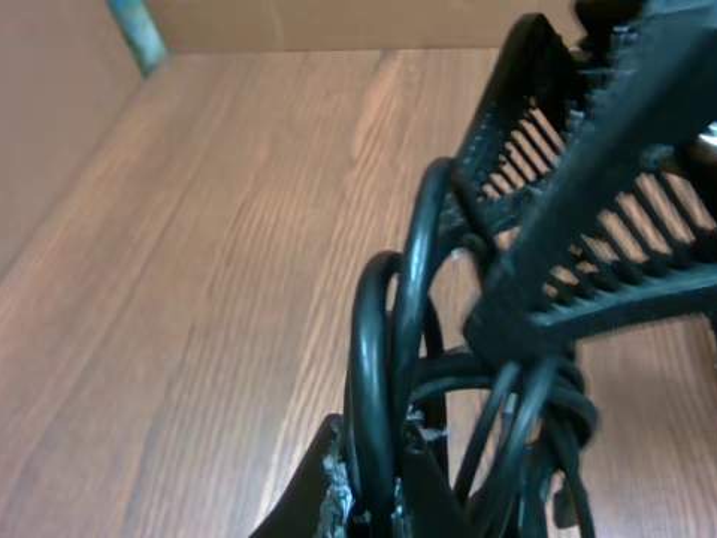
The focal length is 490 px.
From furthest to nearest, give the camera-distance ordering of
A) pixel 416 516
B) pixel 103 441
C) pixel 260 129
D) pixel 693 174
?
1. pixel 260 129
2. pixel 103 441
3. pixel 693 174
4. pixel 416 516

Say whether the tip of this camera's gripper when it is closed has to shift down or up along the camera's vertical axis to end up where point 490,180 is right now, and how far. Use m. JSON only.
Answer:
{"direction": "up", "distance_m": 0.064}

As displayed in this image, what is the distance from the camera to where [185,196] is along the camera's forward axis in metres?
0.61

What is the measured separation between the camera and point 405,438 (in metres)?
0.08

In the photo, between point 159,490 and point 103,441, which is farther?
point 103,441

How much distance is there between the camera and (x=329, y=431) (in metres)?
0.08

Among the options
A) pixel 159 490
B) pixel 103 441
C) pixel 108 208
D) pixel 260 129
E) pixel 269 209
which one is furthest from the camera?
pixel 260 129

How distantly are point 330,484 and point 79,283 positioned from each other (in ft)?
1.88

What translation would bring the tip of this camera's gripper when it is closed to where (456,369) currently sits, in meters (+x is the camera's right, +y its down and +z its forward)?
(0.021, -0.009, 0.024)

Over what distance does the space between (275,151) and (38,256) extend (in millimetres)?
308

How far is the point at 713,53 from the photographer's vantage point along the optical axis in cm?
7.2

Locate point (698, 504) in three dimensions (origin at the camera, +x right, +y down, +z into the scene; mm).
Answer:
(247, 171, 338)

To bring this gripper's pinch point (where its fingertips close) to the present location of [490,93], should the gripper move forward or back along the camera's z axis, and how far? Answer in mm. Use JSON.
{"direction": "forward", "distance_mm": 59}

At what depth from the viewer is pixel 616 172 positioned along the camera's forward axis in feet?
0.28

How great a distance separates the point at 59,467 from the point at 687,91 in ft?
1.68

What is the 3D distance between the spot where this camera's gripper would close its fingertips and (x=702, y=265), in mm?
79

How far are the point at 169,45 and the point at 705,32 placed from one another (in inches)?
35.34

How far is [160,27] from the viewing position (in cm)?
79.7

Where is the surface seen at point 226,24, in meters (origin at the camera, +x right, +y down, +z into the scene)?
(-0.207, -0.383, 0.769)

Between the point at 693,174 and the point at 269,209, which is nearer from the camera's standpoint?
the point at 693,174

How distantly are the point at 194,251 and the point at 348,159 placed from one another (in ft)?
0.71

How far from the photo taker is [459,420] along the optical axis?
399mm

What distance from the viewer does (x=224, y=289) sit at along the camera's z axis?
51.7cm

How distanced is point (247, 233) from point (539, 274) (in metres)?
0.49

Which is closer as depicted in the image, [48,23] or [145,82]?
[48,23]

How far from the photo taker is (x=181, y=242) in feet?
1.86

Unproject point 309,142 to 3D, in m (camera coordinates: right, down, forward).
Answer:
(-0.063, -0.166, 0.642)
